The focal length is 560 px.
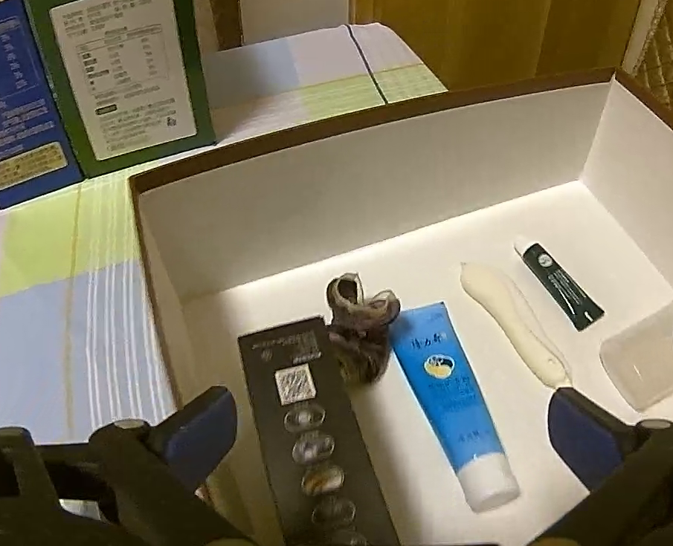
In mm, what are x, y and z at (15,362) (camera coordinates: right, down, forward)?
(-229, 63, 343)

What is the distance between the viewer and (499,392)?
1.054 feet

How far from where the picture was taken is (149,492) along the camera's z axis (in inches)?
3.02

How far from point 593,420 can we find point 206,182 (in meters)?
0.244

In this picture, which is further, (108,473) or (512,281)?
(512,281)

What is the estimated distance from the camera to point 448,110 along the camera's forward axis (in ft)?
1.066

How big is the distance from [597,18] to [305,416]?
788 millimetres

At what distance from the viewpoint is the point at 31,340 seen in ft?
1.161

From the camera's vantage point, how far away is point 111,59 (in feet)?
1.250

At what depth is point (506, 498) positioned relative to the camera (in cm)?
27.0

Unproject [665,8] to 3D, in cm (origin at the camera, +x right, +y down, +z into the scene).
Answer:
(45.3, -37.4, 61.3)

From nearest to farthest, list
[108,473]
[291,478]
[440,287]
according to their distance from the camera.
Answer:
[108,473] < [291,478] < [440,287]

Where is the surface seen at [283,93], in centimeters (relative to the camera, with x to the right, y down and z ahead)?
(-5.4, -17.6, 52.6)

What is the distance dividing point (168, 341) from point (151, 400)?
0.375 ft

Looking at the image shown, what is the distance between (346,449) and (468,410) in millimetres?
100

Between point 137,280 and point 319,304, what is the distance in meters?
0.136

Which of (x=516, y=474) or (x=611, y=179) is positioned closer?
(x=516, y=474)

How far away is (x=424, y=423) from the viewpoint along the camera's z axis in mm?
311

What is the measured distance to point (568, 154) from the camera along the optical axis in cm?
40.2

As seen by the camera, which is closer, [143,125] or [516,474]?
[516,474]

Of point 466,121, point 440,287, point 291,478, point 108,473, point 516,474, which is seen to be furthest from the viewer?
point 440,287

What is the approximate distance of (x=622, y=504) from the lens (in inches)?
2.64

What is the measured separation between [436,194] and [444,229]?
0.033 meters
